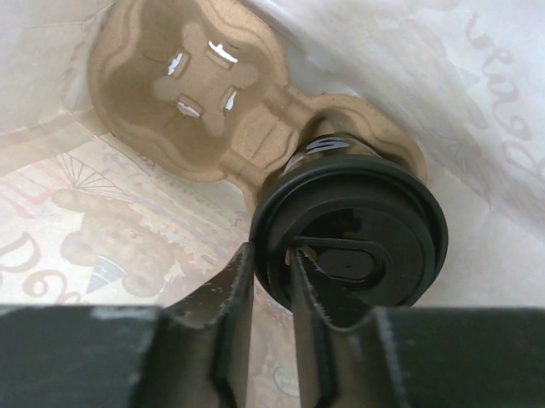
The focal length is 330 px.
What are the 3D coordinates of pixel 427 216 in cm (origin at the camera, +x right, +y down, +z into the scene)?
(6.4, 0.4, 14.1)

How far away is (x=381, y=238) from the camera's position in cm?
13.4

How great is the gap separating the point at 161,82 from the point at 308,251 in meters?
0.134

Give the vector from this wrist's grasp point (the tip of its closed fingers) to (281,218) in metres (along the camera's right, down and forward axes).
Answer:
(0.004, -0.015, -0.010)

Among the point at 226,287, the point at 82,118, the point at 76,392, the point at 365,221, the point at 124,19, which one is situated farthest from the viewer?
the point at 82,118

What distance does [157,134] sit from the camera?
203 millimetres

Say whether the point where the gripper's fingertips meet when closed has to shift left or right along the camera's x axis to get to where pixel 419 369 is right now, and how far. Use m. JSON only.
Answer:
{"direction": "right", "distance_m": 0.016}

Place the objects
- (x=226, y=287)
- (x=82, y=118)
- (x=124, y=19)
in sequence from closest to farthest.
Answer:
1. (x=226, y=287)
2. (x=124, y=19)
3. (x=82, y=118)

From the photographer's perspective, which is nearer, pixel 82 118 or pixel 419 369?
pixel 419 369

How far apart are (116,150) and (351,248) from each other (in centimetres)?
15.1

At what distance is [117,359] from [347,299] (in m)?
0.061

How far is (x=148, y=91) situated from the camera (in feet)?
0.640

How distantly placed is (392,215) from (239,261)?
61 millimetres

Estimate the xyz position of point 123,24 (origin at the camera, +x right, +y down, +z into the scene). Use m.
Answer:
(-0.079, -0.096, 0.172)

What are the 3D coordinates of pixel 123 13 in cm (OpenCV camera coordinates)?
(-7.9, -10.0, 17.0)

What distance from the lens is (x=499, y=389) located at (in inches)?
1.14

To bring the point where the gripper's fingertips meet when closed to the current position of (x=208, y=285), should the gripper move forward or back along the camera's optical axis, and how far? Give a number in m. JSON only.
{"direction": "back", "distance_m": 0.054}

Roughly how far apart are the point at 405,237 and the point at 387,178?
2.5 centimetres

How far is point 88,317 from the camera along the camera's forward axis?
0.110 feet

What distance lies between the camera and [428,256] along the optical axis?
136 mm

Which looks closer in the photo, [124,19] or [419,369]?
[419,369]

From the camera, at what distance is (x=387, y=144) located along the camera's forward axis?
0.558ft

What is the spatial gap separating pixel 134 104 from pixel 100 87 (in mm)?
19

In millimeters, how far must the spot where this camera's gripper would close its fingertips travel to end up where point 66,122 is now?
142

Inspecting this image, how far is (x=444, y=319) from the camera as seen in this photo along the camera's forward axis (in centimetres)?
3.3

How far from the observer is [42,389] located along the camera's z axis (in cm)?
2.9

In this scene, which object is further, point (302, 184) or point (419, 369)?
point (302, 184)
